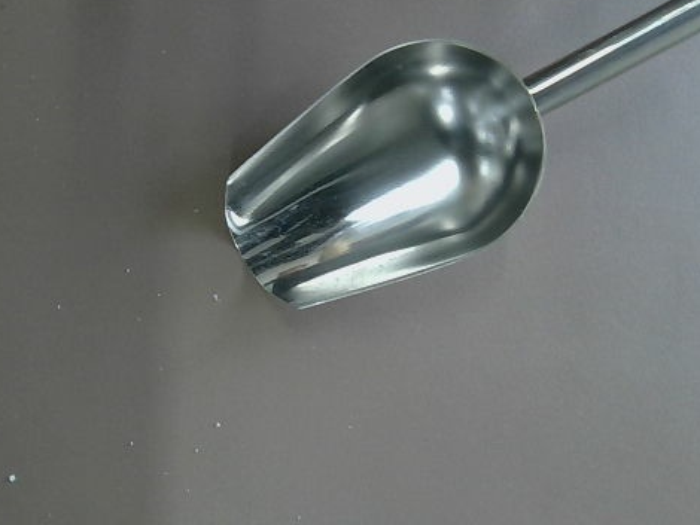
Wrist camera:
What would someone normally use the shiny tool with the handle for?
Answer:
It is normally used to scoop up and pour loose dry goods.
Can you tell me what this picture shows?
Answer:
A shiny, empty metal scoop is seen from above over a plain greyish-brown surface dotted with a few tiny pale crumbs.
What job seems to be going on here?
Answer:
It looks like some loose material is being scooped, though none is in the tool right now.
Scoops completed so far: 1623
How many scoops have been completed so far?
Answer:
1623 scoops
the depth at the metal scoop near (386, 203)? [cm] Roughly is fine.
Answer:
It's about 31 centimeters away.
